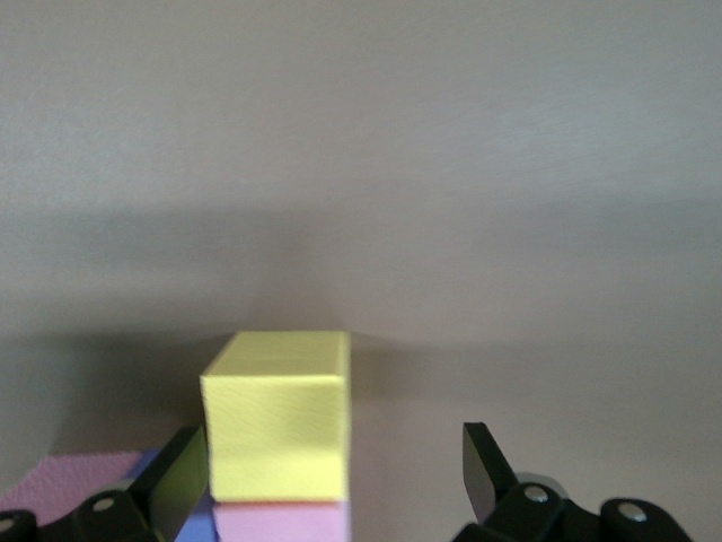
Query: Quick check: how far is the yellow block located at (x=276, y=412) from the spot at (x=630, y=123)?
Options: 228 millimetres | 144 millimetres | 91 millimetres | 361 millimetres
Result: 228 millimetres
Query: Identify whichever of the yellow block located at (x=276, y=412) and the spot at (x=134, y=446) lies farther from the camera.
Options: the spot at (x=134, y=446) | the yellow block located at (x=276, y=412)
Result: the spot at (x=134, y=446)
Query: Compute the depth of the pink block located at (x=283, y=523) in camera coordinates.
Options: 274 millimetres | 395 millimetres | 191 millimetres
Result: 191 millimetres
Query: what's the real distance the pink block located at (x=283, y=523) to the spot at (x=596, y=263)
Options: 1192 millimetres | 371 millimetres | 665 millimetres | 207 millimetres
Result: 207 millimetres
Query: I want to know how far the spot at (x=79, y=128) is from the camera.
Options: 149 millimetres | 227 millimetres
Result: 227 millimetres
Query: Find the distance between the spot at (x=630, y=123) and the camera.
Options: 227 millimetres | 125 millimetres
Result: 227 millimetres
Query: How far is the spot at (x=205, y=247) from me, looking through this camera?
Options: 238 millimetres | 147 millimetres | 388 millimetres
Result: 238 millimetres
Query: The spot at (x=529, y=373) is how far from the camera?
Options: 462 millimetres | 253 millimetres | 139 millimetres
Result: 253 millimetres
